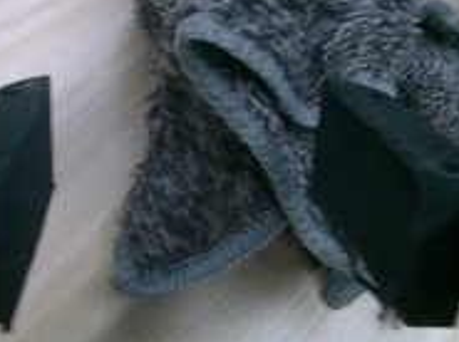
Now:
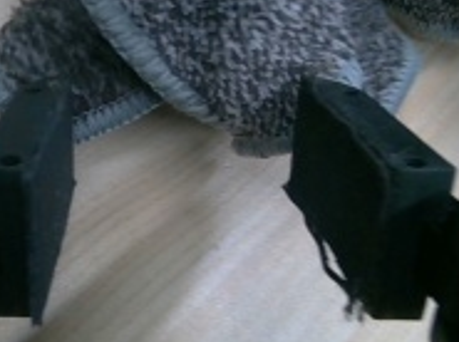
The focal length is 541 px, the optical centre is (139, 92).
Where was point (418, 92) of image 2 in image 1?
hidden
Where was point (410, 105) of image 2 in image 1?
hidden
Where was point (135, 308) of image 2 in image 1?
out of view
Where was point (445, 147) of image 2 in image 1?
out of view
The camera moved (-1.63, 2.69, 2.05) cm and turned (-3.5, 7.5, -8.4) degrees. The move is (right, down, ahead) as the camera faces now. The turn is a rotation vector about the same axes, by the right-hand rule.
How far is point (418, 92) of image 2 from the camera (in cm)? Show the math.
Same point in image 1: hidden, so can't triangulate
Estimated depth ≈ 16.0 cm
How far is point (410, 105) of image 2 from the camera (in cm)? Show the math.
Same point in image 1: hidden, so can't triangulate
Estimated depth ≈ 15.7 cm
